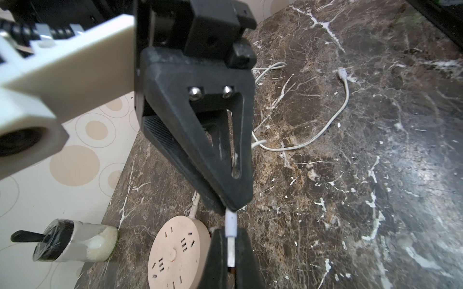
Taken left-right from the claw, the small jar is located 28.4 cm left.
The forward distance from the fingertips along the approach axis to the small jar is 13.1 cm.
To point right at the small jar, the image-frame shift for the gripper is down.
